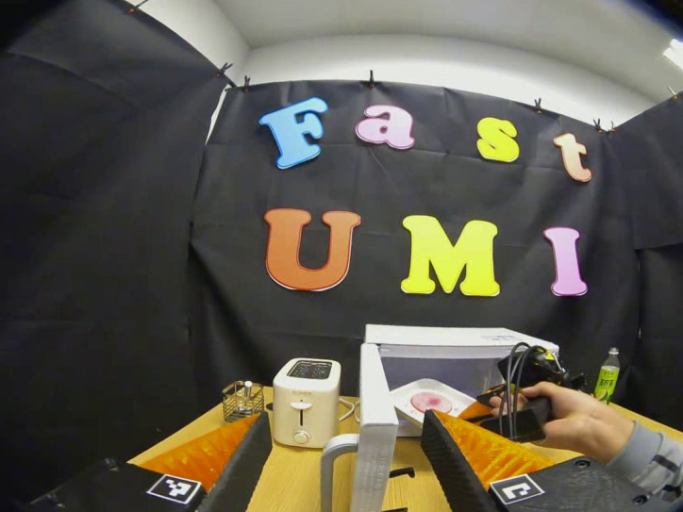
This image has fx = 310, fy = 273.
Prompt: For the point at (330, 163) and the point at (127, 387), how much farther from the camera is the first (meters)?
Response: Roughly 0.369m.

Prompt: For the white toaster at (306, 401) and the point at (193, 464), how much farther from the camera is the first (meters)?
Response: Roughly 0.373m.

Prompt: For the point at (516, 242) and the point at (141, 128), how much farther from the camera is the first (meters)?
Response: Roughly 0.206m.

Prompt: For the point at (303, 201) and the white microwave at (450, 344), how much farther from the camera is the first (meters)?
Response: Roughly 0.472m.

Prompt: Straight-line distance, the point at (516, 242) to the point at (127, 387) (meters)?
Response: Roughly 1.345m.

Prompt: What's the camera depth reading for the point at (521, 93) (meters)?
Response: Roughly 1.053m.

